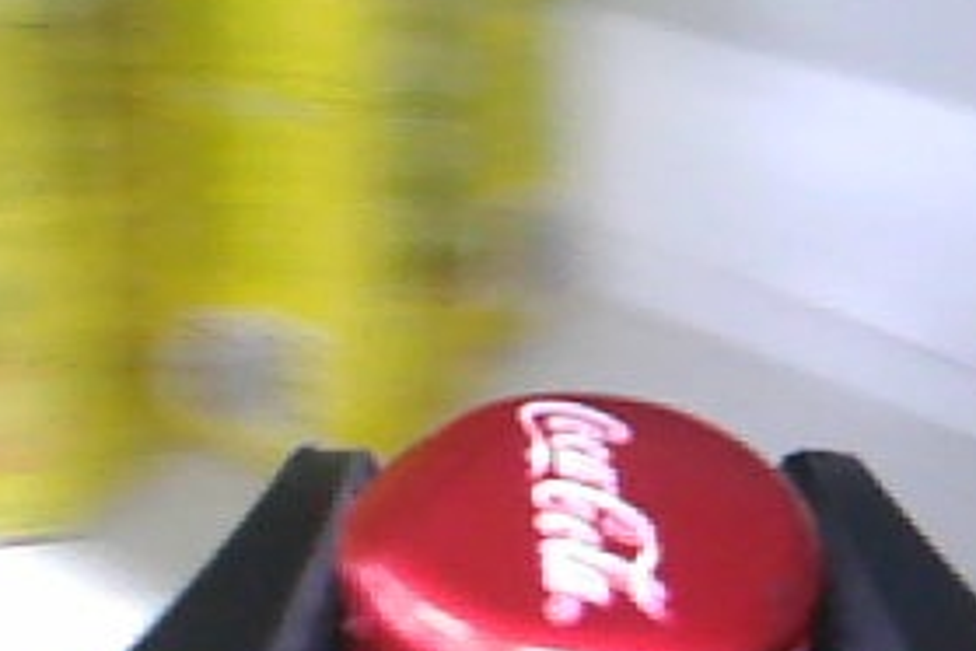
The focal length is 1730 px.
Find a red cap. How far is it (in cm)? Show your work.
Position in the image: (585, 575)
Edge pixels: (355, 649), (806, 649)
Apparent size = 806 - 355 = 451 px
Actual size ≈ 2.1 cm
Distance = focal length * actual size / apparent size = 1730 * 2.1 / 451 = 8.1 cm
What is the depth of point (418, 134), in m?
0.380
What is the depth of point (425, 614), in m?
0.077
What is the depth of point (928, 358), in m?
0.454
